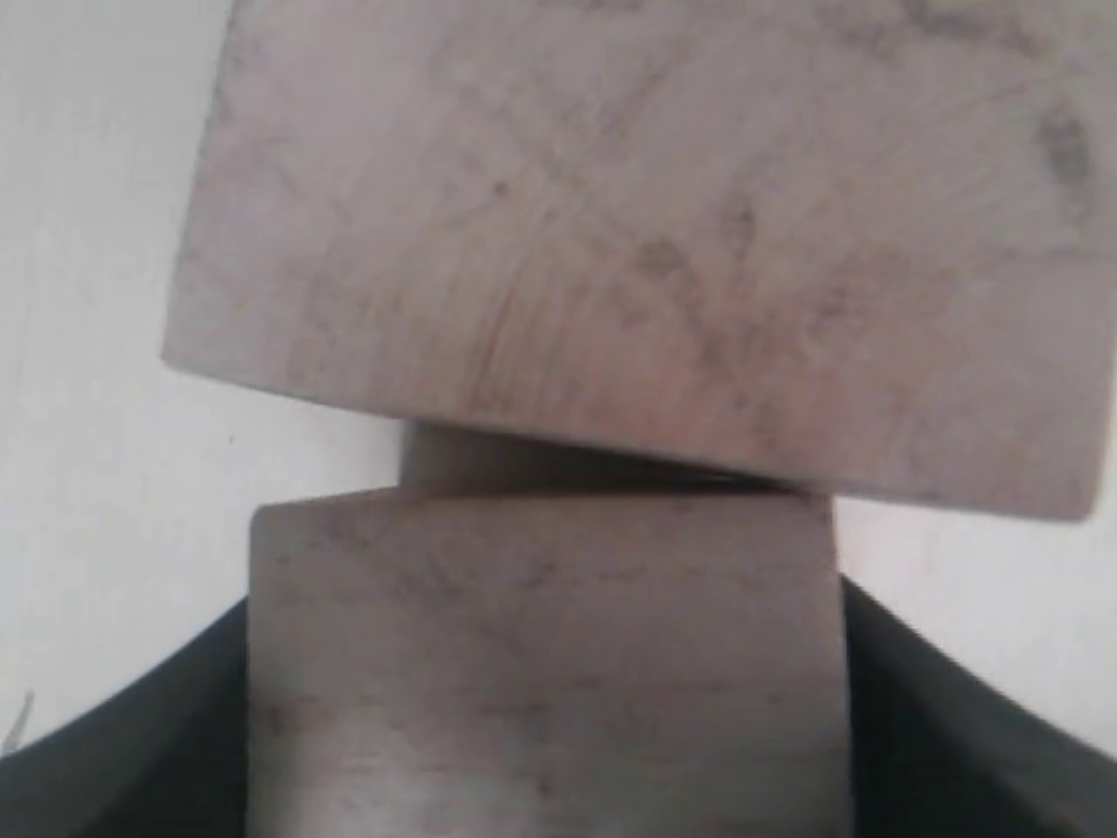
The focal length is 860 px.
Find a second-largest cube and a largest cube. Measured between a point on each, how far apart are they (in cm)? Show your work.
Second-largest cube: at (543, 664), depth ~ 7.9 cm
Largest cube: at (646, 229), depth ~ 7.1 cm
Difference across the image ~ 4.0 cm
Depth difference = 7.9 - 7.1 = 0.8 cm
Distance = sqrt(difference across the image**2 + depth difference**2) = sqrt(4.0**2 + 0.8**2) = 4.1 cm
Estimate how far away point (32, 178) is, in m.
0.15
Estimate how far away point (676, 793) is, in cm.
7.8
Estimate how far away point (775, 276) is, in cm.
7.1
